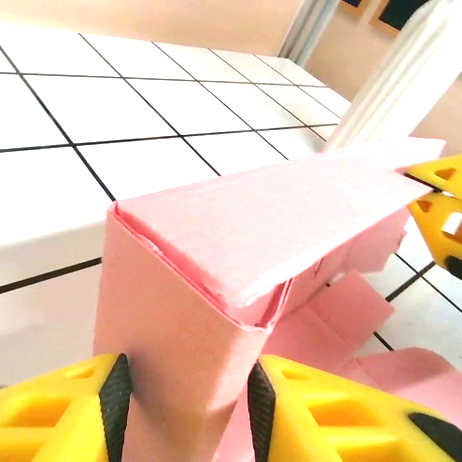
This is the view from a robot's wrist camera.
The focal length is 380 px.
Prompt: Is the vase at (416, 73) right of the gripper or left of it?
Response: right

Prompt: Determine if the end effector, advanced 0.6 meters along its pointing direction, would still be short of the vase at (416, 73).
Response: No.

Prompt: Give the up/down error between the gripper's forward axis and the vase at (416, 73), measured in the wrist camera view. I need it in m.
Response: 0.052 up

